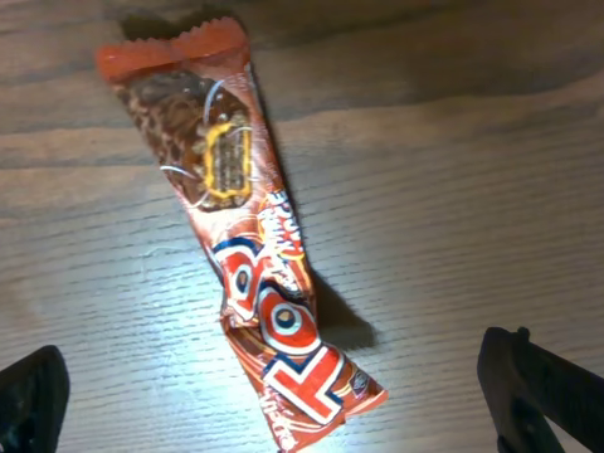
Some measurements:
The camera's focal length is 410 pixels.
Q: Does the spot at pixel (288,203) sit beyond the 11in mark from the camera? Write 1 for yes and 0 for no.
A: 0
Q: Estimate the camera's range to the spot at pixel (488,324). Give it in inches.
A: 7.8in
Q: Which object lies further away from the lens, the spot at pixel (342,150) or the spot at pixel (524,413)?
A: the spot at pixel (342,150)
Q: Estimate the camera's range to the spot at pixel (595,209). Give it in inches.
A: 7.2in
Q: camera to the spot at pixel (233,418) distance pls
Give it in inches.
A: 7.9in
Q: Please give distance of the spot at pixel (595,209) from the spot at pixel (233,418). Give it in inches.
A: 7.4in
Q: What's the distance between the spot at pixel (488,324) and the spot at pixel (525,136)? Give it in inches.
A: 3.4in
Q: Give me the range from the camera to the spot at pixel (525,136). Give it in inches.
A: 6.7in
